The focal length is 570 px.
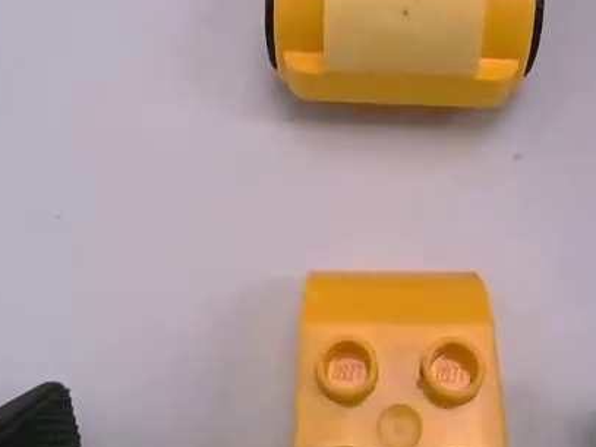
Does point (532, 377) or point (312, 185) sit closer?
point (532, 377)

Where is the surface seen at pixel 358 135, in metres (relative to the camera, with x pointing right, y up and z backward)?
(0.015, 0.021, -0.137)

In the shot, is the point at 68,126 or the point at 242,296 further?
the point at 68,126

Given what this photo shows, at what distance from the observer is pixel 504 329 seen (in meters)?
0.111

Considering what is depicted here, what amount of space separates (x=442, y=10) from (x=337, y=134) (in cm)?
3.9

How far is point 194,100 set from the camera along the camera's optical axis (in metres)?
0.147

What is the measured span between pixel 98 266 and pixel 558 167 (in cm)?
10.5

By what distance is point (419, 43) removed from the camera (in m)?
0.113

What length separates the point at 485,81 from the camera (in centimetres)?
11.7

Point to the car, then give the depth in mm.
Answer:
(403, 9), 111 mm

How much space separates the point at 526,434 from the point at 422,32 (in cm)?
7.9

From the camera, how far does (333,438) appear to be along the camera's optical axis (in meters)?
0.084

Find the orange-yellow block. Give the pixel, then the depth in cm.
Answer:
[401,431], 8.4 cm

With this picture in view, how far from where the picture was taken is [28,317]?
0.123 m

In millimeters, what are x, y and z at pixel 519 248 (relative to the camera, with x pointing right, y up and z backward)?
(47, -5, -119)

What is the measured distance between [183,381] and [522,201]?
3.18 inches

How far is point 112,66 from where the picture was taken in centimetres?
15.5

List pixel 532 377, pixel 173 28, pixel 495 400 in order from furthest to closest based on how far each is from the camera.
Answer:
pixel 173 28 > pixel 532 377 > pixel 495 400

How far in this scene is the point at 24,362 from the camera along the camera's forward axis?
0.118 metres
